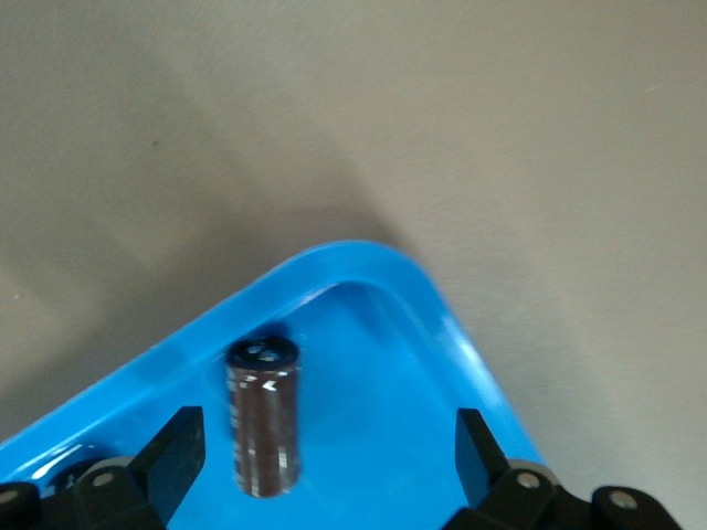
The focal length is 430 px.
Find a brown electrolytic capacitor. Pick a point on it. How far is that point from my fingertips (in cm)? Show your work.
Where the fingertips would meet: at (330, 431), depth: about 16.4 cm
Brown electrolytic capacitor: at (263, 369), depth: about 16.6 cm
Ahead = object depth - fingertip depth = 16.6 - 16.4 = 0.2 cm
Right of the fingertips: about -2.6 cm
Down from the fingertips: about -2.4 cm
Distance = sqrt(ahead^2 + right^2 + down^2) = sqrt(0.2^2 + (-2.6)^2 + (-2.4)^2) = 3.5 cm
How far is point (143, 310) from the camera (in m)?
0.18
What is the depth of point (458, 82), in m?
0.16
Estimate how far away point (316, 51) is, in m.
0.16
